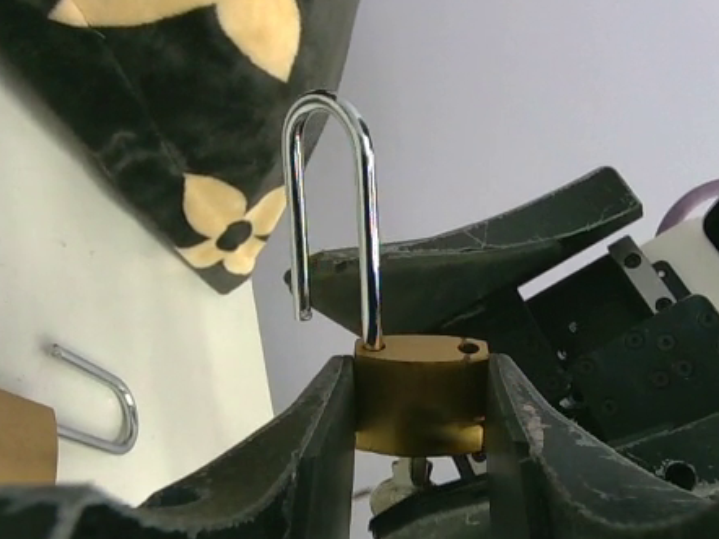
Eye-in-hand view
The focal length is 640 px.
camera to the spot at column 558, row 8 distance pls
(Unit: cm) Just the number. 69
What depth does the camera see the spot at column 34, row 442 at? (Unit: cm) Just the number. 28
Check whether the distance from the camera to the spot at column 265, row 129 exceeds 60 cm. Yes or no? No
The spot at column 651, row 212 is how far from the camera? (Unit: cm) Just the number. 65
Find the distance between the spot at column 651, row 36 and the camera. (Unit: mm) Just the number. 668
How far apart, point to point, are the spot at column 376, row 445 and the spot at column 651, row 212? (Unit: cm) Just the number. 60
